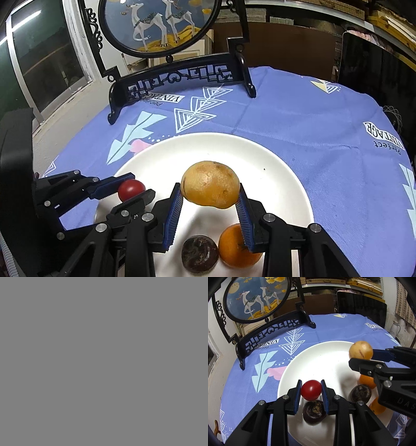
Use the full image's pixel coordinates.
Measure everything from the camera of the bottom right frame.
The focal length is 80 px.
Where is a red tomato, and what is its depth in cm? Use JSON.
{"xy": [311, 390], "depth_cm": 9.7}
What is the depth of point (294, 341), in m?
0.299
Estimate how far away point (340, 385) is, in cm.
15.7
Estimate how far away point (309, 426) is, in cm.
10.8
